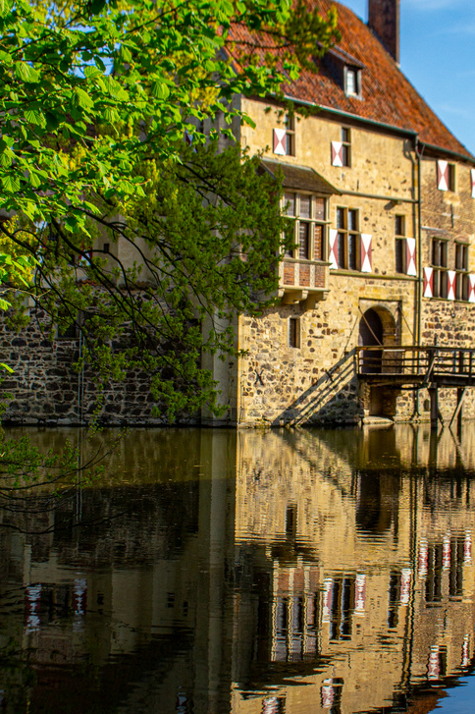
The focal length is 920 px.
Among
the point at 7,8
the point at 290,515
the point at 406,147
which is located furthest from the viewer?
the point at 406,147

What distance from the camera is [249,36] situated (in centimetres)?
2546

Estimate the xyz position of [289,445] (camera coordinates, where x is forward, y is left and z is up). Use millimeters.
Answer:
(20029, -1133, -1941)

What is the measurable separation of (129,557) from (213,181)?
446 cm

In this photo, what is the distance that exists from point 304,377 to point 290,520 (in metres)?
15.9

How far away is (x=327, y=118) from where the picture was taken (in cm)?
2633

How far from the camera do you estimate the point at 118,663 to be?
5191mm

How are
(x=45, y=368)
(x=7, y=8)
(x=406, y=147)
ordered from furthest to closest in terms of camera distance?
1. (x=406, y=147)
2. (x=45, y=368)
3. (x=7, y=8)

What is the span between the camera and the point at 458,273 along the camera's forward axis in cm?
3118

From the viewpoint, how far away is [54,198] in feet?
19.9

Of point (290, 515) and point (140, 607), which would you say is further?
point (290, 515)

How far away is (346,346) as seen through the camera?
27.2m

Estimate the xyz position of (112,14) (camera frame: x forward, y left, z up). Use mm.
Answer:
(5807, 777, 2131)

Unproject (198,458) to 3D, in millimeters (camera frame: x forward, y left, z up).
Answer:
(16719, 708, -1851)

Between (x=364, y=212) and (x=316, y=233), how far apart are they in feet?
9.60

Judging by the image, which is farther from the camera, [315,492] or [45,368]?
[45,368]

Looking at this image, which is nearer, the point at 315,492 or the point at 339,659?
the point at 339,659

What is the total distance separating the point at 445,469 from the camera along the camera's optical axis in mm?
15987

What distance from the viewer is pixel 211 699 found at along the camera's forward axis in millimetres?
4691

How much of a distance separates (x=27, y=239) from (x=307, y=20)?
5.12 m

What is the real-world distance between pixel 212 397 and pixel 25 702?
507 centimetres

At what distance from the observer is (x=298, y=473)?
1454 centimetres

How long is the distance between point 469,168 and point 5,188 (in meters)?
28.8
